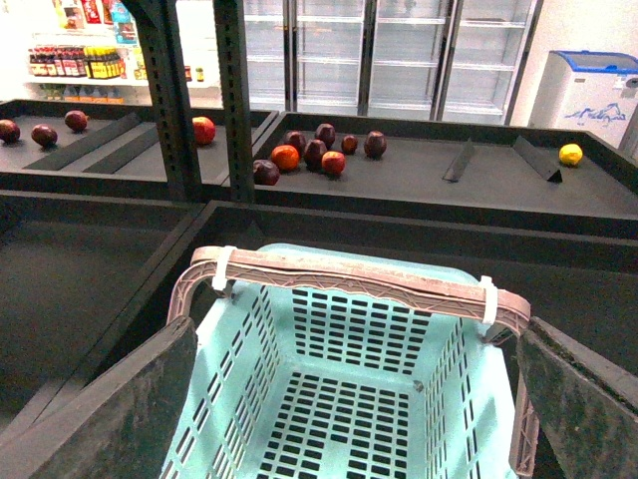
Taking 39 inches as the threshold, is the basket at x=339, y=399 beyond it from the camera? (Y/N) N.
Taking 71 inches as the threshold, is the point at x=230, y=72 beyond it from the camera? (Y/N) N.
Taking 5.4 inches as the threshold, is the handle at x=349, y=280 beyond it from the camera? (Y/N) Y.
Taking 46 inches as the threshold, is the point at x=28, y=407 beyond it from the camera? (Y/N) N.
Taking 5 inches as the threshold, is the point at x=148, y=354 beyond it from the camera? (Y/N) N.
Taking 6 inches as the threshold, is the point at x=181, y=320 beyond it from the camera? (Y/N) N.
